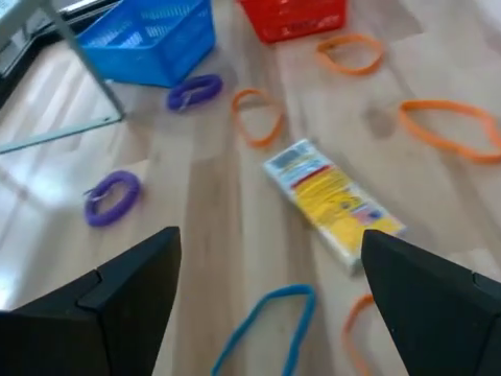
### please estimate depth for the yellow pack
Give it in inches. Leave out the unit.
8.0

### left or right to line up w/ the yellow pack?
right

